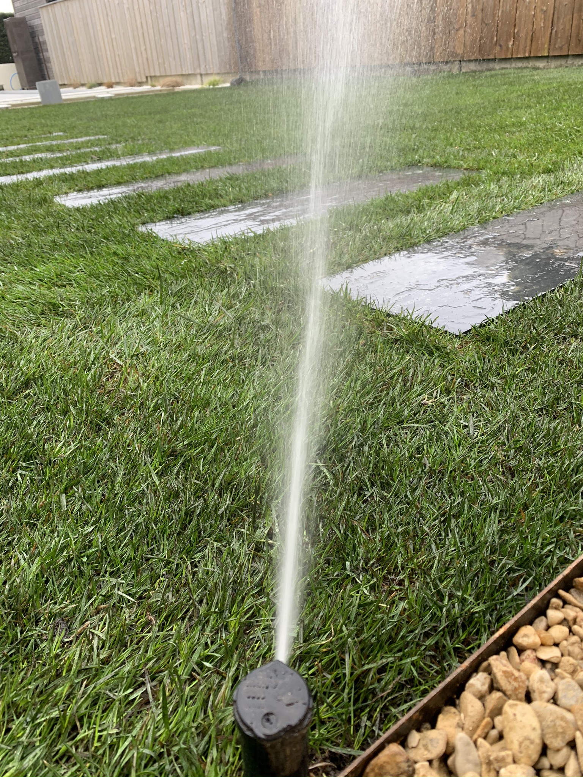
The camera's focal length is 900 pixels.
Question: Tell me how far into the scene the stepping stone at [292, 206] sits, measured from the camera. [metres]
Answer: 2.837 m

